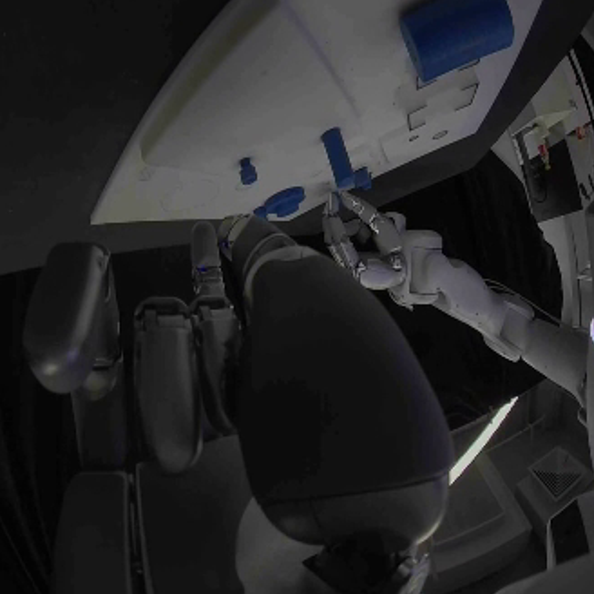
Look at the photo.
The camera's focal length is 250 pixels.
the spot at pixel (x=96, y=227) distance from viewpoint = 18.1 cm
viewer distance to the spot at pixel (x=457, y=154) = 42.6 cm
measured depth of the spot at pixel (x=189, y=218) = 26.4 cm
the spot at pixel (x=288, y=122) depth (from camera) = 14.2 cm
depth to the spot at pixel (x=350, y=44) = 10.8 cm
